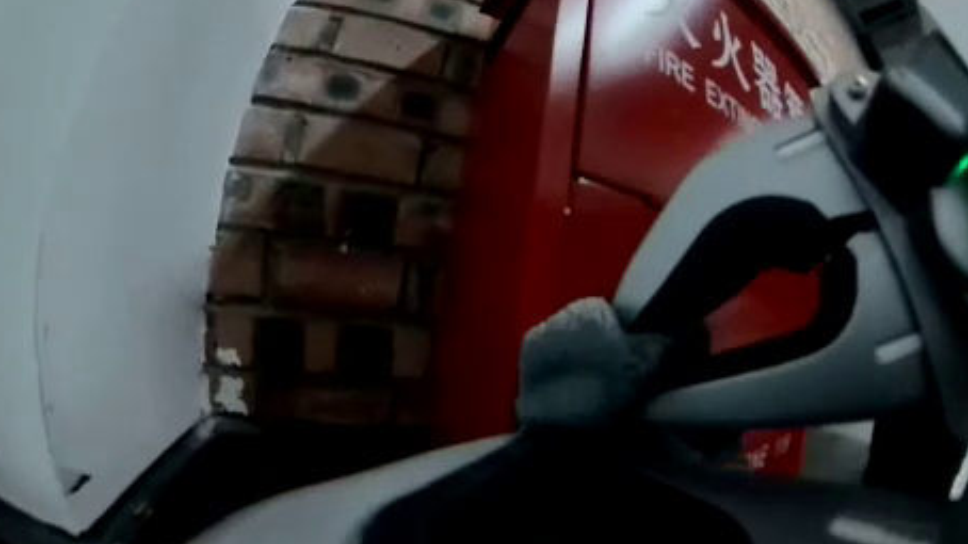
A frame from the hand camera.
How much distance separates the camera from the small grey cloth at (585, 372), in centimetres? Close to 9.2 cm.
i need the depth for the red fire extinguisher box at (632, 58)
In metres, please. I'd say 0.140 m.
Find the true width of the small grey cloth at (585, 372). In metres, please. It measures about 0.042 m.
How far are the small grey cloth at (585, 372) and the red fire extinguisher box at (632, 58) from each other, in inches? The distance is about 5.9 in.
